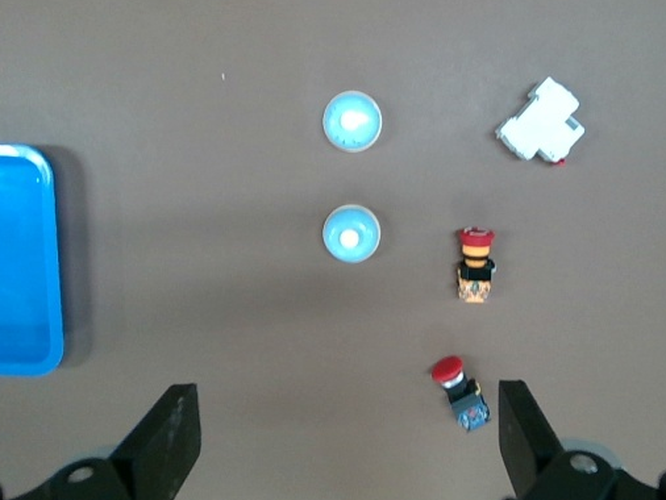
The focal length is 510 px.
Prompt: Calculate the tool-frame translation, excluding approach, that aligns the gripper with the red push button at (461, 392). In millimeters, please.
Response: Right 103 millimeters; down 196 millimeters

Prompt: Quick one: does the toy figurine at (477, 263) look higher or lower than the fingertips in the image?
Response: Higher

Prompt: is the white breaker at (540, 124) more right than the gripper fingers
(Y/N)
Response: Y

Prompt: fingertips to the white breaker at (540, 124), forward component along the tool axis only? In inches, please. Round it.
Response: Approx. 15 inches

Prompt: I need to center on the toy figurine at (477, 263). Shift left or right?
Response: Right

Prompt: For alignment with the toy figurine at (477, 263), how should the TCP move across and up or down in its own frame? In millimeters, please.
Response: Right 116 millimeters; down 47 millimeters

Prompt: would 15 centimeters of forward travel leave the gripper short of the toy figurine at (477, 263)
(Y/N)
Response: Y

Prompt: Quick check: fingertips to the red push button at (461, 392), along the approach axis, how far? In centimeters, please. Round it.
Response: Approx. 39 centimeters

